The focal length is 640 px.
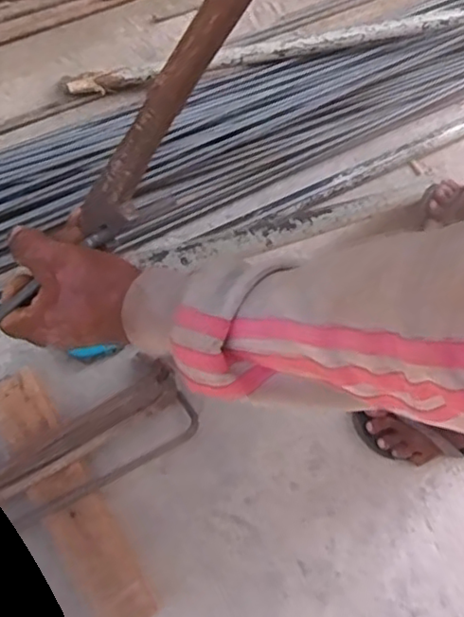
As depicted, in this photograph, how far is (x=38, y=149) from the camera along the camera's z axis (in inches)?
37.59

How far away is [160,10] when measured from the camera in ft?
3.63

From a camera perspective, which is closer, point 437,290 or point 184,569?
point 437,290

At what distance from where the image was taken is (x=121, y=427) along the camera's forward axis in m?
0.84

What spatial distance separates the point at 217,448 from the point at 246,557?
0.15 metres

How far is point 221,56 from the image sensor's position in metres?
1.03

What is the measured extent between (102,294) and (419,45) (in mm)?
883

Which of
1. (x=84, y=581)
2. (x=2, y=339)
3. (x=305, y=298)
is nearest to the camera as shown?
(x=305, y=298)

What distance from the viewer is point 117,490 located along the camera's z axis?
839mm

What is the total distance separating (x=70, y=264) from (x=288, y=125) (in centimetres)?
68.6

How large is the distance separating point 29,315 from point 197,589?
1.784 ft

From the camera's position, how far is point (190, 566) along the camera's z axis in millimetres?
842

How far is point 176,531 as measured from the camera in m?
0.85

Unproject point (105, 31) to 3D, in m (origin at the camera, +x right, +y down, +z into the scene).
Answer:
(-0.215, -0.472, 1.084)

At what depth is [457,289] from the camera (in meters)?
0.28

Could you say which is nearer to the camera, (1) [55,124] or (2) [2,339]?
(2) [2,339]

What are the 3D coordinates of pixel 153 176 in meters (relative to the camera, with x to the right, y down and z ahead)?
(-0.118, -0.200, 0.965)

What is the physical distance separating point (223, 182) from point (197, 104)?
13.1 cm

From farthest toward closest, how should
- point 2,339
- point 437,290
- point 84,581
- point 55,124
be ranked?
point 55,124 → point 2,339 → point 84,581 → point 437,290

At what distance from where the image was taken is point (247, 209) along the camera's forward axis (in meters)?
1.01

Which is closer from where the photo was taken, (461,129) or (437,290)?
(437,290)

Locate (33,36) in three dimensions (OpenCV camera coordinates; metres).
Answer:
(-0.328, -0.451, 1.060)

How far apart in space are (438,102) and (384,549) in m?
0.74
